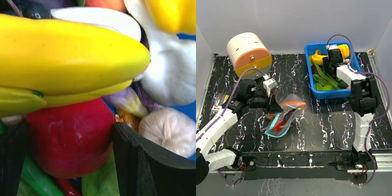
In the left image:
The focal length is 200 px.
**What's the distance between the yellow banana at x=12, y=56 and the round red food at x=71, y=137? Measure in meters. Number only.**
0.073

**The yellow banana at x=12, y=56 is how far from the camera? Measure in meters. Number only.**
0.064

**Along the viewing direction, how far away is the round red food at x=71, y=137? Measure in meters. Number only.**
0.125

**Tell me which of the point at x=162, y=156 and the point at x=52, y=130 is more distant from the lens.**
point at x=52, y=130

**Which is nearer in depth, the yellow pepper at x=188, y=10 or the point at x=167, y=125?**
yellow pepper at x=188, y=10

**Of the point at x=19, y=84 and the point at x=132, y=178, which sits deeper in the scene?**
point at x=132, y=178

**Which is nearer to us in this shot, the point at x=62, y=169 or the point at x=145, y=69?**
point at x=145, y=69

**What is the distance between the yellow pepper at x=188, y=10 and the point at x=62, y=169, measured point to point? Measure in meters. Number only.**
0.133

